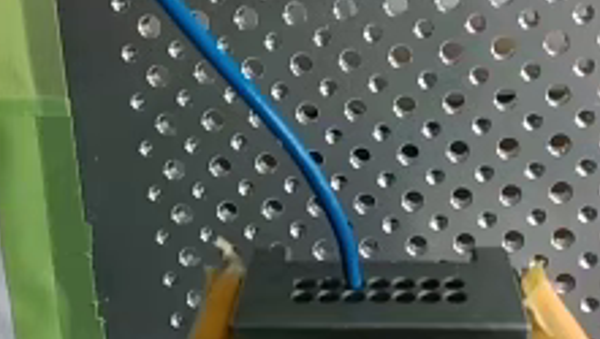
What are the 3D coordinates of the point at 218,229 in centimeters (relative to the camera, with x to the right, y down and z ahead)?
(-3.5, 2.6, 35.6)

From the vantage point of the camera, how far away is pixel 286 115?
33.6 centimetres

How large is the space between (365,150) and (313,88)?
0.113 feet

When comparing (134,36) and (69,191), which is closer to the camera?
(134,36)

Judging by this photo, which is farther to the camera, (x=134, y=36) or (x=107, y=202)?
(x=107, y=202)

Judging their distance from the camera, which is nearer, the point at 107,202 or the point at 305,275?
the point at 305,275

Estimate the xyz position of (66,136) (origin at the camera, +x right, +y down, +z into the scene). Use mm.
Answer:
(-99, -14, 357)

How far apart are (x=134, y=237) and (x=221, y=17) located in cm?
10.5

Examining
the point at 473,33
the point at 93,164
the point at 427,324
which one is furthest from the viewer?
the point at 93,164

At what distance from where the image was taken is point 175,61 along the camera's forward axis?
13.33 inches

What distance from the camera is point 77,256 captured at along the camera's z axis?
373 mm

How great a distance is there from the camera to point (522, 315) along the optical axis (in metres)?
0.11

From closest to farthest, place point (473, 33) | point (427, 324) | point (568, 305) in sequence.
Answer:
point (427, 324)
point (473, 33)
point (568, 305)

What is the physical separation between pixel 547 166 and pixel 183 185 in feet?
0.50

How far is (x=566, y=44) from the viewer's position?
310mm

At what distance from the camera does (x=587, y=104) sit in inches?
12.29

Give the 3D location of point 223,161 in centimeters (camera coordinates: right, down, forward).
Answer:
(-3.2, -0.3, 35.2)

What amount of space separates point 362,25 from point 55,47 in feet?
0.42

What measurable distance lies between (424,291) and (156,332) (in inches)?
10.96

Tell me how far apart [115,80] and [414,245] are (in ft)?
0.47

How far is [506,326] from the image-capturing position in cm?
10.8

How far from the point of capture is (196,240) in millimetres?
360

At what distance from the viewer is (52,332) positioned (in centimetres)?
38.7
